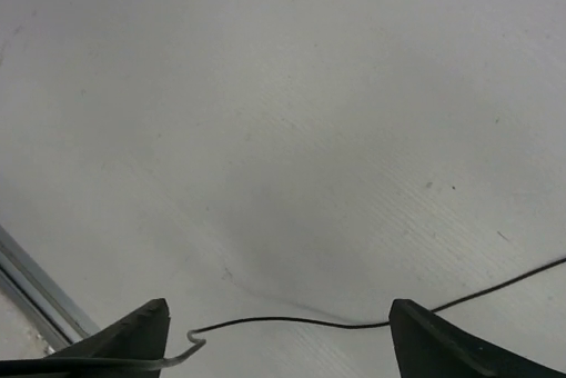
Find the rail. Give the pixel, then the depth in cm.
(13, 258), 40.6 cm
